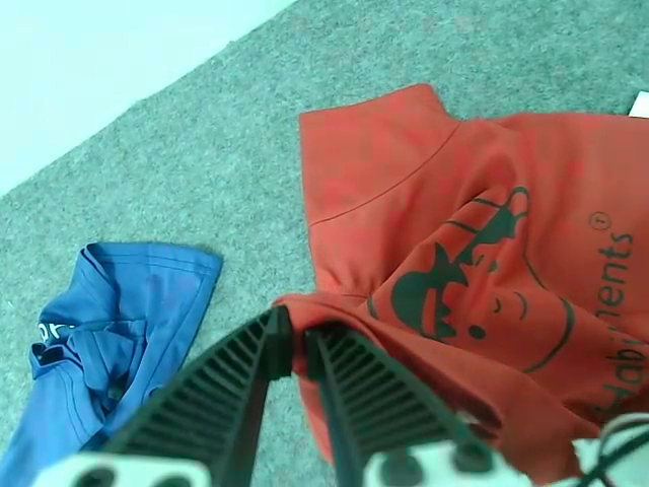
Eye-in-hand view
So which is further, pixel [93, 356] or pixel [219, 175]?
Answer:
Looks like pixel [219, 175].
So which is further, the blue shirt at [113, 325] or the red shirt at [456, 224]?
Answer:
Looks like the blue shirt.
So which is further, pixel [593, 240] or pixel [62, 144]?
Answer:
Looks like pixel [62, 144].
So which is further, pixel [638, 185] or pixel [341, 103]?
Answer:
Looks like pixel [341, 103].
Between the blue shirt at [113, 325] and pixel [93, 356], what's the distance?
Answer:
Estimated: 1.4 in.
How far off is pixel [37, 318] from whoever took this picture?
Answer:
It's 15.6 in away.
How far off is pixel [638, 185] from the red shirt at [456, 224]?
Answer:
Somewhere around 4.3 in.
